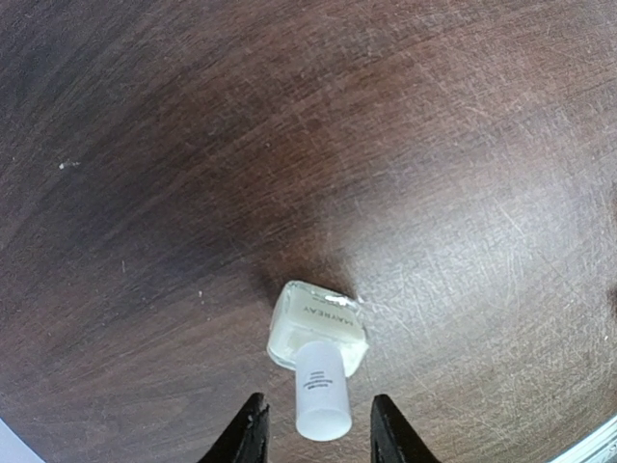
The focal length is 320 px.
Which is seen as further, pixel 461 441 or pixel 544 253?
pixel 461 441

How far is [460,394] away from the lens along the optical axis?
165mm

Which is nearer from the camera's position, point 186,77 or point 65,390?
point 186,77

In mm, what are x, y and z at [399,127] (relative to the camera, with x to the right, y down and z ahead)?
(32, -44, 118)

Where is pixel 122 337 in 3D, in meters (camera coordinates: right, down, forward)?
(-0.102, 0.050, 0.144)

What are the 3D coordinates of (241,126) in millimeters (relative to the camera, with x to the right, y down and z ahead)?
(-29, -43, 115)

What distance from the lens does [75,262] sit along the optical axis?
0.427 ft

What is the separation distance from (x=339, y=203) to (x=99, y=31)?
5.11 inches

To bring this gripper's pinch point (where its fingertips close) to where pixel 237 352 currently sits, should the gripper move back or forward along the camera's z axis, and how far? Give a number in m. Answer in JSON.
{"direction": "forward", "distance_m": 0.055}

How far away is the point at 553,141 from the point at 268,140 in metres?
0.130

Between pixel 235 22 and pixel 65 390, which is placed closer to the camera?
pixel 235 22

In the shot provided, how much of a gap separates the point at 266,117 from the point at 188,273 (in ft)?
0.241

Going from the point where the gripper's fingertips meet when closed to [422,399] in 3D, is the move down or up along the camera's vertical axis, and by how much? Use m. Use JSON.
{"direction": "down", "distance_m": 0.038}

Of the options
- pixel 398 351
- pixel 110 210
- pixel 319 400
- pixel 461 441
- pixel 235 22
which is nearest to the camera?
pixel 319 400

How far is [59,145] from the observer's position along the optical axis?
112 millimetres

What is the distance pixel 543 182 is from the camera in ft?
0.414

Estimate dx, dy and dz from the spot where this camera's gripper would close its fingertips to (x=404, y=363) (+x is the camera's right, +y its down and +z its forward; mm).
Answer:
(43, 9, 61)

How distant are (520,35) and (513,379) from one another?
0.190 m

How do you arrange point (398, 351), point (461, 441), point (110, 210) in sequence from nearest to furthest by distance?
point (110, 210) < point (398, 351) < point (461, 441)

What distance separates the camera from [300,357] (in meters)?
0.102

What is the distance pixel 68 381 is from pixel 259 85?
0.691 ft

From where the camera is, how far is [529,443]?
7.69 inches

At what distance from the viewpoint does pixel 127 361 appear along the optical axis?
14.9 centimetres

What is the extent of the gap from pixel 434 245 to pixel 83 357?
0.200m

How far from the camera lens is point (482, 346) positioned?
154 mm

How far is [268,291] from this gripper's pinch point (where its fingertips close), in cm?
5.9

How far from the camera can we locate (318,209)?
0.417 ft
